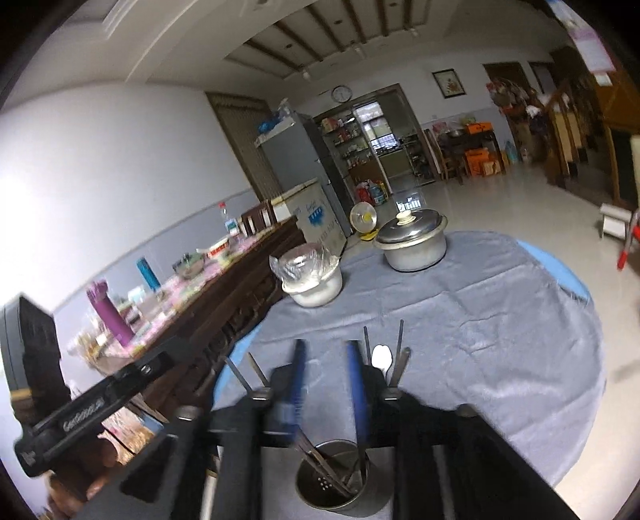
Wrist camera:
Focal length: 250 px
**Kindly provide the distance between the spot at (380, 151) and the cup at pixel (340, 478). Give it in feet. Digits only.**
16.8

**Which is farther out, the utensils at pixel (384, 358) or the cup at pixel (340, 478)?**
utensils

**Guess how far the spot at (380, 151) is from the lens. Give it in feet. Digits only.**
14.3

